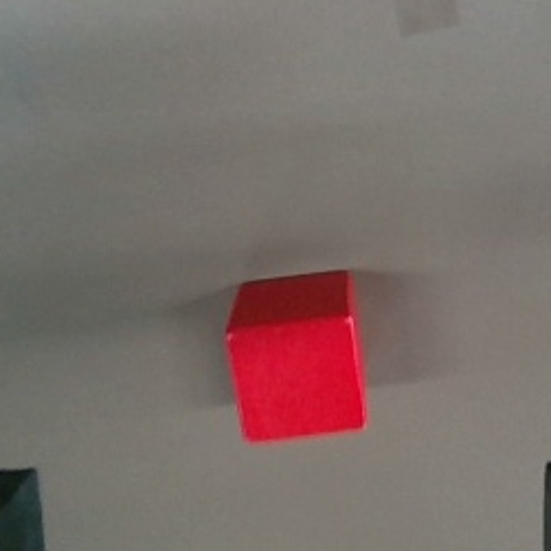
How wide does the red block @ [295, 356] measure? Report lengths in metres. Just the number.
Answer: 0.051
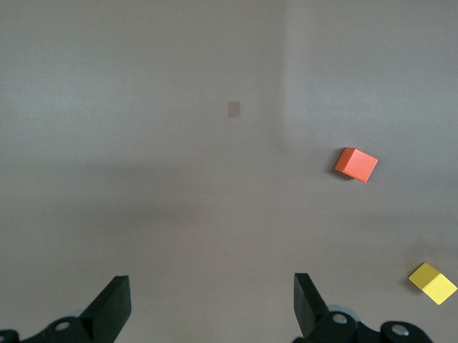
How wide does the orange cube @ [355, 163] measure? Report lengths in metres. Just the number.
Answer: 0.064
